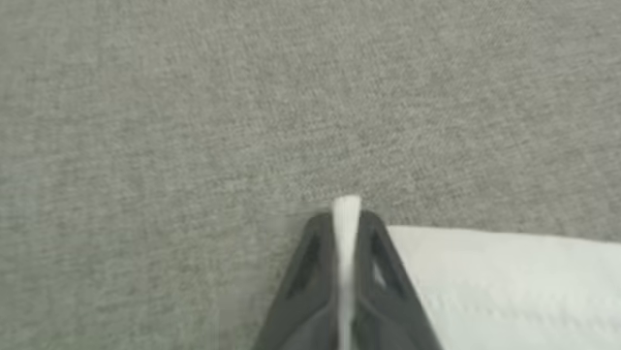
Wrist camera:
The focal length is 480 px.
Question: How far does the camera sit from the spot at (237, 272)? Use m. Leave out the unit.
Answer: 0.089

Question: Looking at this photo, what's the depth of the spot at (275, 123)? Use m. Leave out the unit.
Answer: 0.105

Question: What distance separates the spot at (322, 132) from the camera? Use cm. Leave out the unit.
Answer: 10.3

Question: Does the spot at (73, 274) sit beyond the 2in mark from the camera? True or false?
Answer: True

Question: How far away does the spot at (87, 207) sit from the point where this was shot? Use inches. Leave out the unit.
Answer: 3.8

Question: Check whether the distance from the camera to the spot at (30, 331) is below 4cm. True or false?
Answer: False

